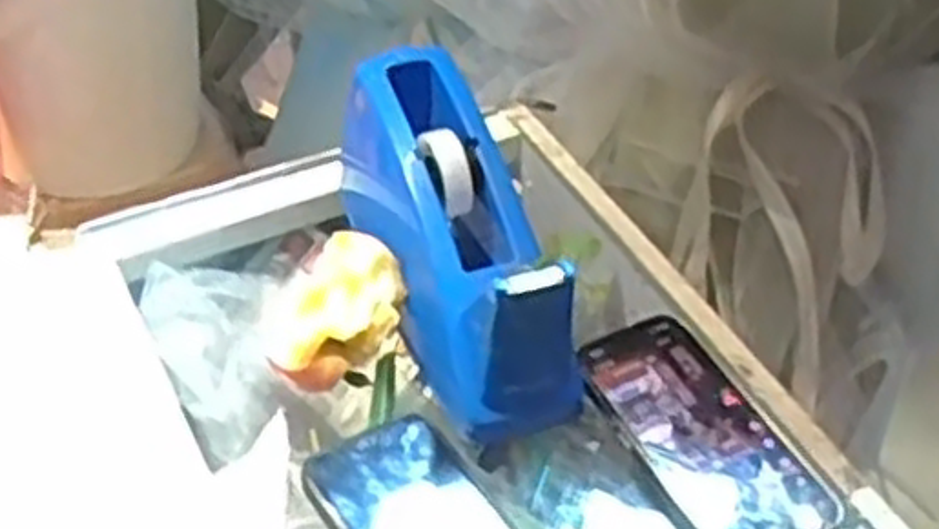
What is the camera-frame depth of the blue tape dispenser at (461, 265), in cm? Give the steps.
Opposite edges: (371, 58), (546, 428)
Physical size parallel to the image plane ≈ 22.3 cm
Apparent size = √((546 − 371)² + (428 − 58)²) = 409 px
Focal length ≈ 1210 px
Distance = focal length × physical size / apparent size = 1210 × 22.3 / 409 = 66.0 cm
